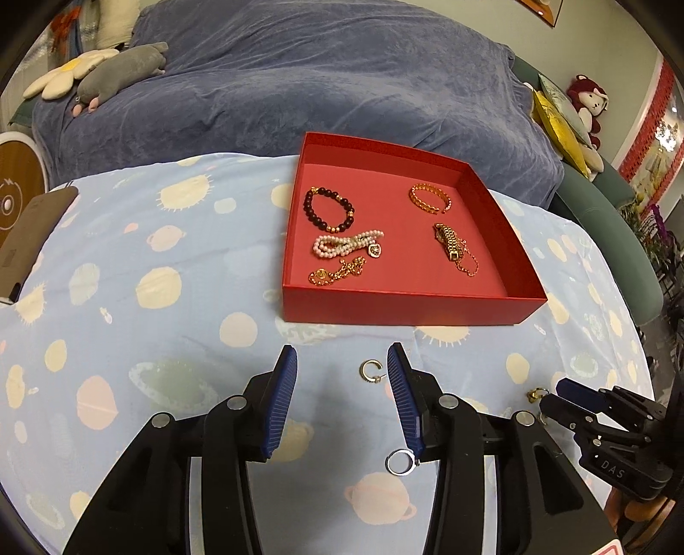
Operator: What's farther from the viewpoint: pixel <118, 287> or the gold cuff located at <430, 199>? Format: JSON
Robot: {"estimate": "gold cuff located at <430, 199>"}
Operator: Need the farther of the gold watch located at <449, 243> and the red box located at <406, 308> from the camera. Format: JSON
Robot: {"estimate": "gold watch"}
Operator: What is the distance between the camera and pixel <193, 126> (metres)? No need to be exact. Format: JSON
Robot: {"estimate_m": 0.57}
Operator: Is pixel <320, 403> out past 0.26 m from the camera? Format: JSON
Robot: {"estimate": false}
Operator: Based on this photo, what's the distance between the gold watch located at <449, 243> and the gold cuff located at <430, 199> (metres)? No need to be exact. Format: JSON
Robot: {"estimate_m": 0.09}
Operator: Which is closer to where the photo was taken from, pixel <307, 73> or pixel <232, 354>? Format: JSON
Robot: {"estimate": "pixel <232, 354>"}
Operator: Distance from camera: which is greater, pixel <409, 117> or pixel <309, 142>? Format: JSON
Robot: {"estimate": "pixel <409, 117>"}
